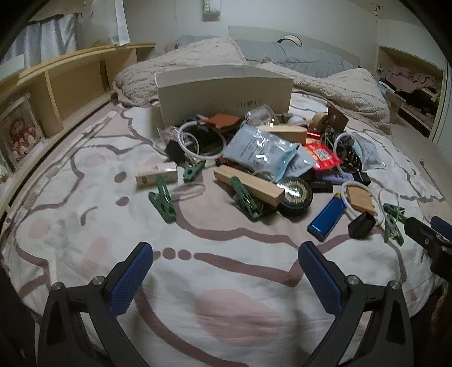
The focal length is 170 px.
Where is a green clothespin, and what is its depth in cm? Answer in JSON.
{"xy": [247, 203], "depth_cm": 18.3}
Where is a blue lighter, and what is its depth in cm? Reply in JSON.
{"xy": [321, 227], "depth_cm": 16.3}
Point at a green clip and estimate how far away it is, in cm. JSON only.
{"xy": [160, 200], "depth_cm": 18.2}
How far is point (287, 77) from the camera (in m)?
0.31
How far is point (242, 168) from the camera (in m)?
0.24
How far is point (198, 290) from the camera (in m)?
0.12
